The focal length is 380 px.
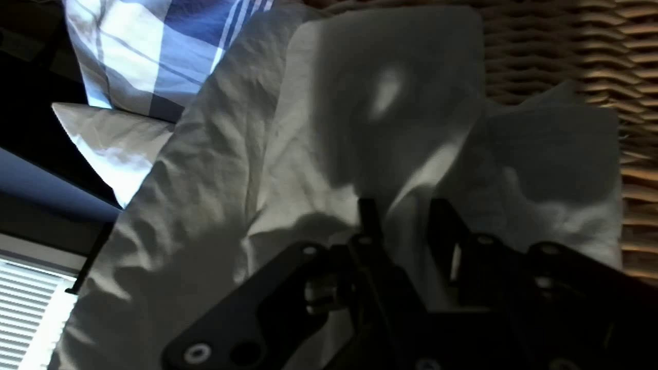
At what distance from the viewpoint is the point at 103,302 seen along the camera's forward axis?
0.139 metres

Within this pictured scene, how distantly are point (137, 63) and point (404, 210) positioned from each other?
1.560 feet

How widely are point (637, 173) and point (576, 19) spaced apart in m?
0.124

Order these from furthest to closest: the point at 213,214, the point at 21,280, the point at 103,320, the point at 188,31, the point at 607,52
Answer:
the point at 21,280 → the point at 188,31 → the point at 607,52 → the point at 213,214 → the point at 103,320

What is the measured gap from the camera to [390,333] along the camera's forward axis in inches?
3.09

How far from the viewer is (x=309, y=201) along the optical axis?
160 millimetres

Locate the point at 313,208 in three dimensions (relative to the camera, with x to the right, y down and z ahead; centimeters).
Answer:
(-0.8, 0.9, 15.9)

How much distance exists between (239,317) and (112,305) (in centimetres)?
7.6

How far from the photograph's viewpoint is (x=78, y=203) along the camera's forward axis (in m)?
1.192

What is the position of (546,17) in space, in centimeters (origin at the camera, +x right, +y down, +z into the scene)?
(15.1, -11.9, 26.5)

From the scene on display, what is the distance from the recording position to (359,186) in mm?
158

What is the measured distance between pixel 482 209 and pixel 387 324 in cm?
9.3

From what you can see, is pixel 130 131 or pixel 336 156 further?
pixel 130 131

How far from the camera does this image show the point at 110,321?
134 millimetres

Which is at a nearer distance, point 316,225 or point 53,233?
point 316,225

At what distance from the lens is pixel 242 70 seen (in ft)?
0.658

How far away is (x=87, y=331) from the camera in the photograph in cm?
13.0

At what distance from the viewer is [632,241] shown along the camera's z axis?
19.2 centimetres

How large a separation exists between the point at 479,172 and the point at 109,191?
1.222 metres

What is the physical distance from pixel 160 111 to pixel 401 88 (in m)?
0.504

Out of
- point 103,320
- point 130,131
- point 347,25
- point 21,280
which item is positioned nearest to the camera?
point 103,320

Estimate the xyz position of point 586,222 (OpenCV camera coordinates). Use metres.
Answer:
(0.105, 0.015, 0.155)
